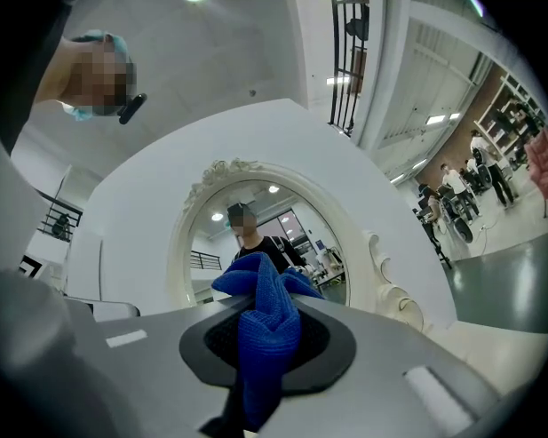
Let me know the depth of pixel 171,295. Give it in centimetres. 29.9 cm
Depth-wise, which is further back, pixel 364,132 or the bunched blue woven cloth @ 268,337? pixel 364,132
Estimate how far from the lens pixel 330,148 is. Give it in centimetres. 44.2 cm
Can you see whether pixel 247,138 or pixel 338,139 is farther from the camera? pixel 247,138
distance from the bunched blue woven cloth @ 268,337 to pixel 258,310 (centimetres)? 2.0 cm
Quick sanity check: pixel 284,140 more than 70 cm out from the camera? no
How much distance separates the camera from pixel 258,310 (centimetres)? 7.4 cm
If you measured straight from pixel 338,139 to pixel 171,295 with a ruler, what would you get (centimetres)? 79.0 cm
